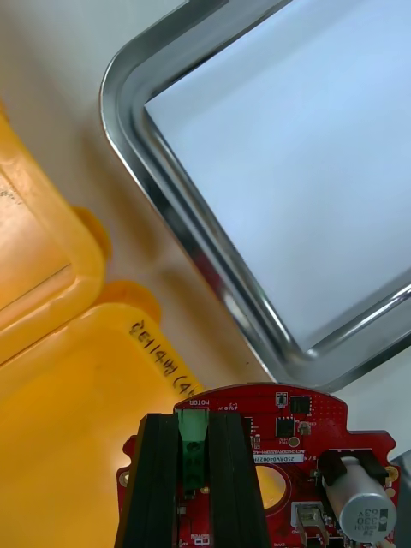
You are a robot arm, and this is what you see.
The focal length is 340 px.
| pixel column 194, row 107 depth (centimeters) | 21.1 |
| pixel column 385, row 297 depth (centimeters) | 25.8 |
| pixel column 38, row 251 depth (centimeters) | 22.5 |
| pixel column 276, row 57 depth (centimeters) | 20.8 |
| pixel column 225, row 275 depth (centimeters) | 21.7 |
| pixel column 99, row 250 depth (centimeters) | 16.3 |
